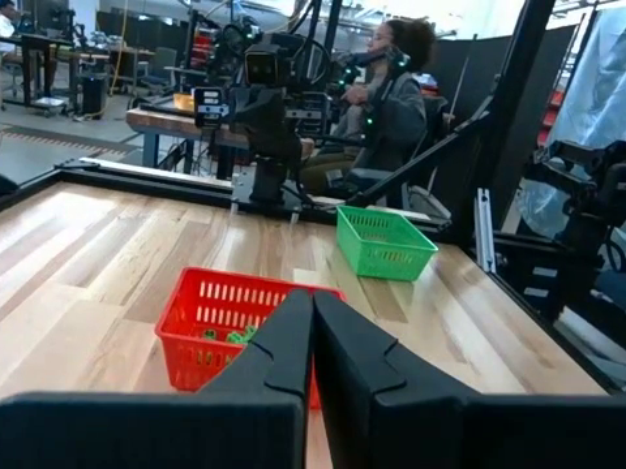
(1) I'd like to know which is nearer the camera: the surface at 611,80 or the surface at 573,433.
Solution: surface at 573,433
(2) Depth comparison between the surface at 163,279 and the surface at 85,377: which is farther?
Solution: surface at 163,279
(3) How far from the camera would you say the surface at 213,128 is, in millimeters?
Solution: 613
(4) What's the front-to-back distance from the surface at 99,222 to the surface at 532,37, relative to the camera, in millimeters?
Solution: 100
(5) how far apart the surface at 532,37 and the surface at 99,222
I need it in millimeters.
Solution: 715
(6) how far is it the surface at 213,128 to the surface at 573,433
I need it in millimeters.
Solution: 624
